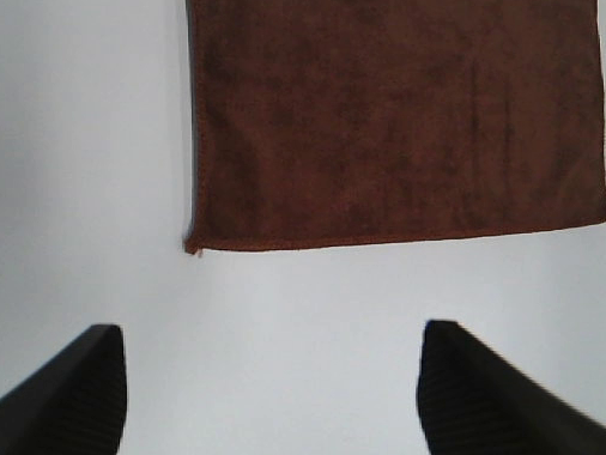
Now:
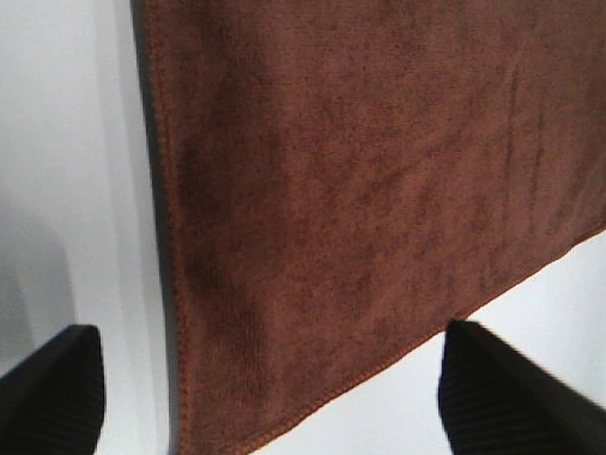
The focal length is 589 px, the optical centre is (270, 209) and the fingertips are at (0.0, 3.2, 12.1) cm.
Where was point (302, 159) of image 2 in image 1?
[288, 71]
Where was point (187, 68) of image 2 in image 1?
out of view
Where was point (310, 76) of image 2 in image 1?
[293, 22]
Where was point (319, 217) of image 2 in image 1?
[301, 112]
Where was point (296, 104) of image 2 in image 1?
[283, 36]
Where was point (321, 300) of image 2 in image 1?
[302, 168]
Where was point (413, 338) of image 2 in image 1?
[386, 233]
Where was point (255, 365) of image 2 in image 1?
[252, 190]
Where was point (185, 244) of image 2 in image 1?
[207, 95]
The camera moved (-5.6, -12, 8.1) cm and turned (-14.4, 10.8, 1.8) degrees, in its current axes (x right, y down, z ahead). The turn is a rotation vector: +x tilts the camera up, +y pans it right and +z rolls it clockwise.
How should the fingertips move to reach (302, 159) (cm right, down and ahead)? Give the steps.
Match in image 1: (288, 71)
Lens distortion: small
Corrected for the turn = (288, 71) rotated by (14.4, -10.8, -1.8) degrees = (164, -101)
Disparity in y = -101 - 159 = -260 px
Pixels from centre = -101 - 209 = -310 px
Depth = (focal length * move down - pixels from centre * move ahead) / disparity = (589 * (-12) - (-310) * 8.1) / (-260) = (-7068 - (-2511)) / (-260) = -4557 / (-260) = 17.5 cm
Right of the camera = (x - centre x) * depth / focal length = (302 - 270) * 17.5 / 589 = 1.0 cm
Down from the camera = (y - centre y) * depth / focal length = (159 - 209) * 17.5 / 589 = -1.5 cm
From the fingertips = (right, down, depth) - fingertips = (1.0, -1.5, 17.5) - (0.0, 3.2, 12.1) = (1.0, -4.7, 5.4) cm
Between the fingers? no
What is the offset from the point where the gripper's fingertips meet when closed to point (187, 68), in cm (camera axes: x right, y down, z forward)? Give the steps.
Match in image 1: out of view, so can't triangulate
Depth by eye ~ 14.1 cm
Right of the camera = (x - centre x) * depth / focal length = (187 - 270) * 14.1 / 589 = -2.0 cm
Down from the camera = (y - centre y) * depth / focal length = (68 - 209) * 14.1 / 589 = -3.4 cm
From the fingertips = (right, down, depth) - fingertips = (-2.0, -3.4, 14.1) - (0.0, 3.2, 12.1) = (-2.0, -6.6, 2.0) cm
Between the fingers? no
